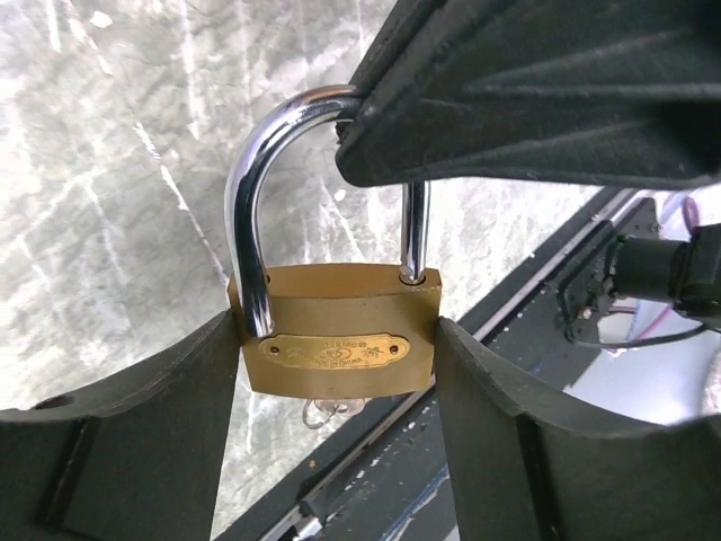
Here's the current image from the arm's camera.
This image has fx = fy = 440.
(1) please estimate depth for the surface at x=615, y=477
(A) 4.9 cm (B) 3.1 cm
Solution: A
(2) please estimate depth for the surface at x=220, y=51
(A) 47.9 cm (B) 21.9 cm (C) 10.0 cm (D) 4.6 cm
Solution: B
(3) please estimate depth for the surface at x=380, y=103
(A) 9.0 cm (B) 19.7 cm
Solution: A
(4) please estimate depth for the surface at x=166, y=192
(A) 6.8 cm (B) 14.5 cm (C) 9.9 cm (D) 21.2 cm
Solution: D
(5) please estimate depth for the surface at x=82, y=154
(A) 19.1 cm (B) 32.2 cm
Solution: A
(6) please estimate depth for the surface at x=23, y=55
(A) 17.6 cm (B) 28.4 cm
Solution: A
